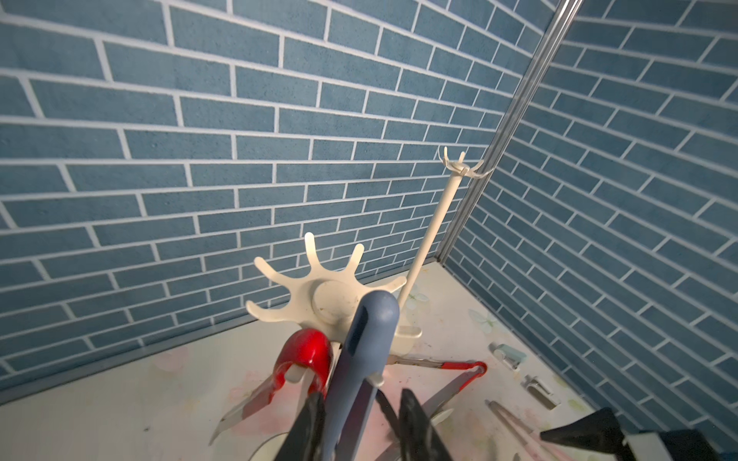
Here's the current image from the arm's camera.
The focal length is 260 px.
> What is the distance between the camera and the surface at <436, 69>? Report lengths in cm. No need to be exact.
50
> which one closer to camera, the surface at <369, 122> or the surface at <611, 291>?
surface at <369, 122>
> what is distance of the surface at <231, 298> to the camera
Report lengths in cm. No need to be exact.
56
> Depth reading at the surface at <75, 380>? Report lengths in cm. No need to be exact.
43
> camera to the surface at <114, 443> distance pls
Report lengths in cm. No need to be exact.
38
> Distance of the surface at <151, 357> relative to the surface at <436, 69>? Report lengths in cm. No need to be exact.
74
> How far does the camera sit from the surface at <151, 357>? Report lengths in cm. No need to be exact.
47
